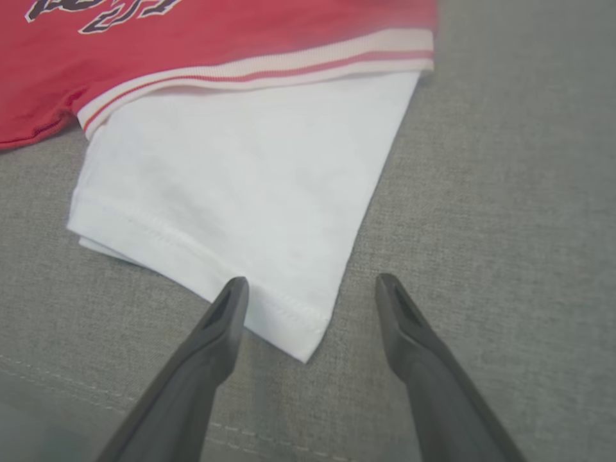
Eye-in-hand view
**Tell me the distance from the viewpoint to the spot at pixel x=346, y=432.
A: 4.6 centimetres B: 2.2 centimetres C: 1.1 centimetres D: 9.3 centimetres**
D: 9.3 centimetres

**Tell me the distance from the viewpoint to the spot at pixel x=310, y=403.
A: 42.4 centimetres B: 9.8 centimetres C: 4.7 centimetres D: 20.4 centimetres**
B: 9.8 centimetres

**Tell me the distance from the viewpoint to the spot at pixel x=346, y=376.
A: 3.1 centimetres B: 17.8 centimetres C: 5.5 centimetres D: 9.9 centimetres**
D: 9.9 centimetres

